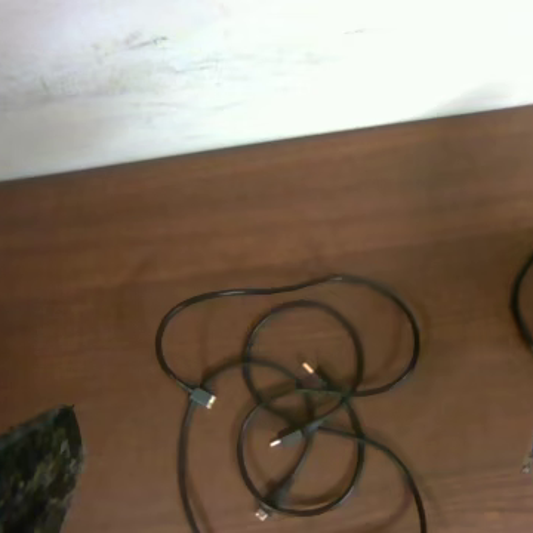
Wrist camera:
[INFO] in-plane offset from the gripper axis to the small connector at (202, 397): Left by 11.8 centimeters, down by 25.6 centimeters
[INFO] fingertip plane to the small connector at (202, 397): 30.3 centimeters
